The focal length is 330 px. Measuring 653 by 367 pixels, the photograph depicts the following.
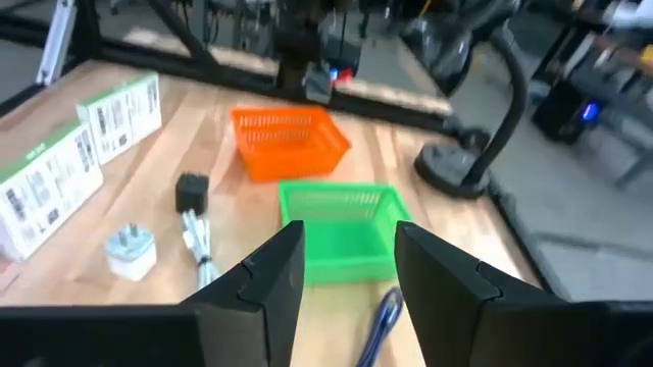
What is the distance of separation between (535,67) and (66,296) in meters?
4.921

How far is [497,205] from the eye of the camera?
547 mm

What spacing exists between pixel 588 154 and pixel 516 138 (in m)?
0.729

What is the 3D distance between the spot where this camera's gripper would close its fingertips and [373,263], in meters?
0.238

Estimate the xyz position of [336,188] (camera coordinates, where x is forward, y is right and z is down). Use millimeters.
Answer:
(413, 14, 8)

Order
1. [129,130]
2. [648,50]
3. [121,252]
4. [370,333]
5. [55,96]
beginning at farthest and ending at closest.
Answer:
[648,50]
[55,96]
[129,130]
[370,333]
[121,252]

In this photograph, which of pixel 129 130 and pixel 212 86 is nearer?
pixel 129 130

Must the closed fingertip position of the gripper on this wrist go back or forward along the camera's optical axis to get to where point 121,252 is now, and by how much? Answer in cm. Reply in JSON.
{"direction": "forward", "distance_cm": 18.2}

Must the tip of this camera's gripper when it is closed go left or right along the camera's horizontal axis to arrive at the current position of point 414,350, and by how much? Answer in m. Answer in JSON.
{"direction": "right", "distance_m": 0.079}

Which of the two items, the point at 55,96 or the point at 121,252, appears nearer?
the point at 121,252

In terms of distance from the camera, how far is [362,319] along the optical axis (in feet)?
1.117

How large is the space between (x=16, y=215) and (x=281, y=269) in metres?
0.329

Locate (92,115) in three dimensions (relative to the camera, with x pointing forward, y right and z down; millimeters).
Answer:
(369, -262, -74)

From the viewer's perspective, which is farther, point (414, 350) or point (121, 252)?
point (414, 350)

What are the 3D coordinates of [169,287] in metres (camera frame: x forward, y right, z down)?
(0.317, -0.150, 0.102)

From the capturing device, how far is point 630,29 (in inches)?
112.09

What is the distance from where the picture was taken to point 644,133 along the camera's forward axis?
109.41 inches

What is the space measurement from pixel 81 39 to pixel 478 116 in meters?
2.925

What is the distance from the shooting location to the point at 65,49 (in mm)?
544

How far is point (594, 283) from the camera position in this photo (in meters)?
1.730

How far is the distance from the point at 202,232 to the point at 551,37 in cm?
473.4

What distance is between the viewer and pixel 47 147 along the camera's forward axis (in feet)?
0.982

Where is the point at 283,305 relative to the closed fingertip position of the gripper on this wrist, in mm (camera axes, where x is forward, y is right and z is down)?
(-35, -20, 9)

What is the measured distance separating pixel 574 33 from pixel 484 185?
3850 mm

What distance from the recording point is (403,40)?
0.463 m

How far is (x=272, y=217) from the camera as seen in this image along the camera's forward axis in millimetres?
417

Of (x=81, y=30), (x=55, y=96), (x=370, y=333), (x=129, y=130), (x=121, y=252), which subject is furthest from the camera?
(x=81, y=30)
